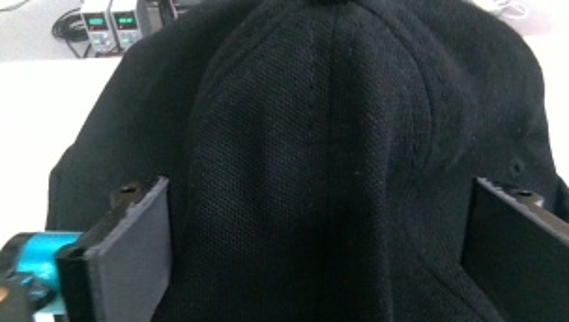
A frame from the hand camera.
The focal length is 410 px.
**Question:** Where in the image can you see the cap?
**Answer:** (332, 100)

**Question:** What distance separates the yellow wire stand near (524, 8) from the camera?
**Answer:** Not in the image.

